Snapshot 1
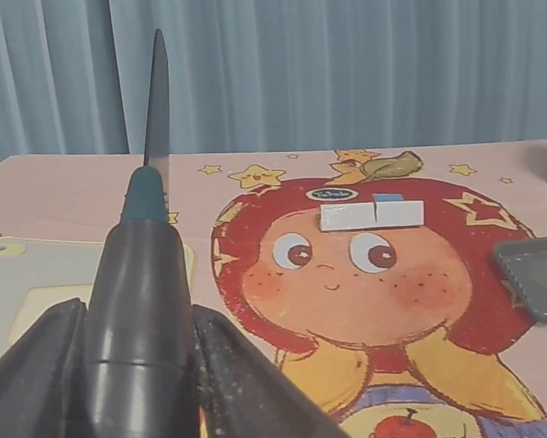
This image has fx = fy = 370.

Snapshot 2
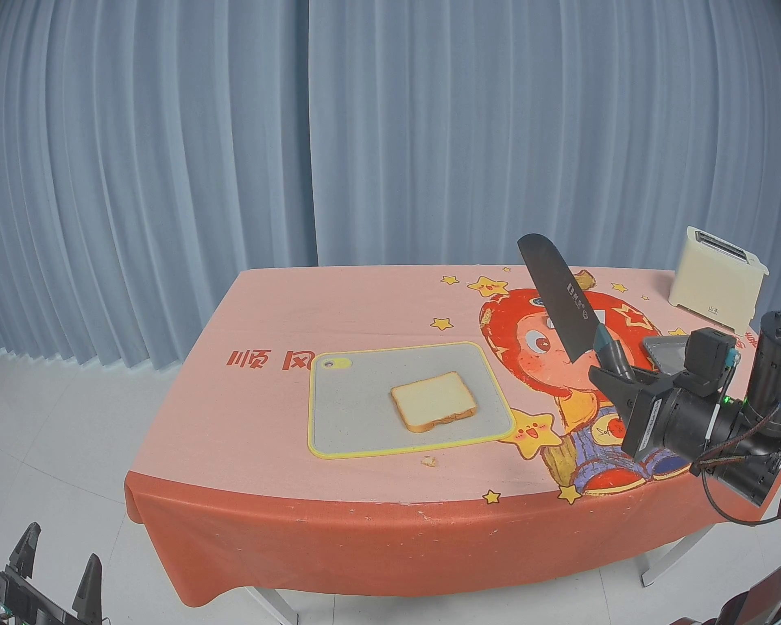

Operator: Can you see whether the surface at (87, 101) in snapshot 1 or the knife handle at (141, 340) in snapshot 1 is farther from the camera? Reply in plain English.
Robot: The surface at (87, 101) in snapshot 1 sits farther back.
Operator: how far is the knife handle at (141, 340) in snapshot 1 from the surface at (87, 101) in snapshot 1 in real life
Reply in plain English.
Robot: Close to 47.7in.
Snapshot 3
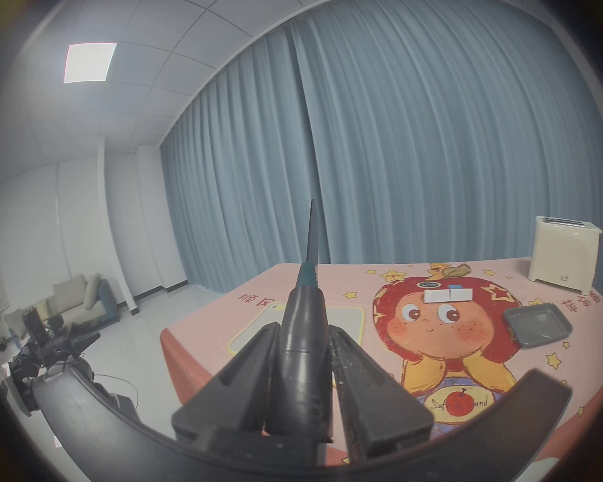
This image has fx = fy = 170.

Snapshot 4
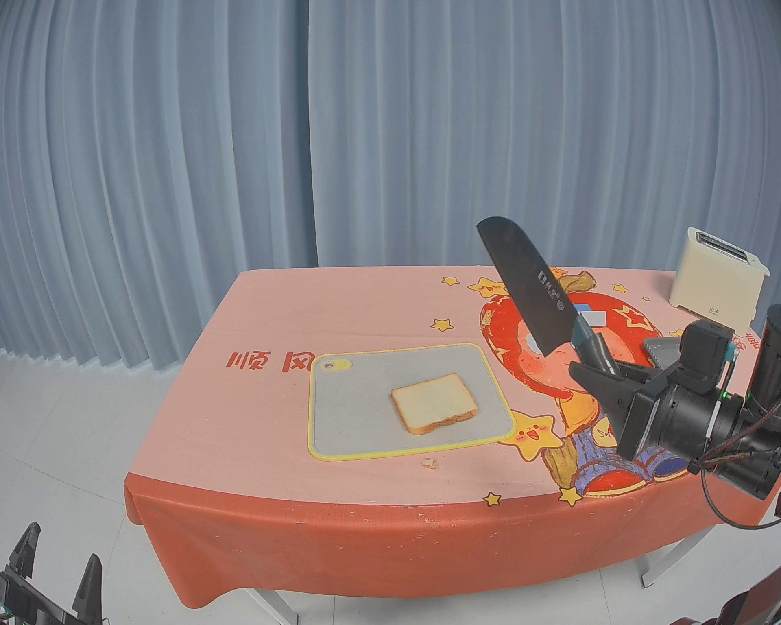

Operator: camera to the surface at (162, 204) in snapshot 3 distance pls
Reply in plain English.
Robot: About 102.7in.
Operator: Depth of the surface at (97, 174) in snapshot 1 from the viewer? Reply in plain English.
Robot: I'd say 22.0in.
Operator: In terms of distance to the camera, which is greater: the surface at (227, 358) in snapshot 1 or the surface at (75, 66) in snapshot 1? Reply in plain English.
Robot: The surface at (75, 66) in snapshot 1 is the farther one.
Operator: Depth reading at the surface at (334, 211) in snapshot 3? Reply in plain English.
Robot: The camera is 43.8in from the surface at (334, 211) in snapshot 3.
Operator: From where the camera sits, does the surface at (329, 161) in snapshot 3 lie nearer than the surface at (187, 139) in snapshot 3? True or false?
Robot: True
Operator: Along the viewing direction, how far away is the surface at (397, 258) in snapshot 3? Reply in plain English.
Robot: It's about 39.2in away.
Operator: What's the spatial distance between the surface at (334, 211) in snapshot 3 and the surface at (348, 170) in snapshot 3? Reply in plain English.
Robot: Around 11.2in, point to point.
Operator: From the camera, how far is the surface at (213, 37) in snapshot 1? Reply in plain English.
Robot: Looks like 39.6in.
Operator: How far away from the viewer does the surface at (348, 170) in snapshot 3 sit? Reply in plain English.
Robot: It's 39.4in away.
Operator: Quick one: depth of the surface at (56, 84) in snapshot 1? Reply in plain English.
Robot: Somewhere near 40.2in.
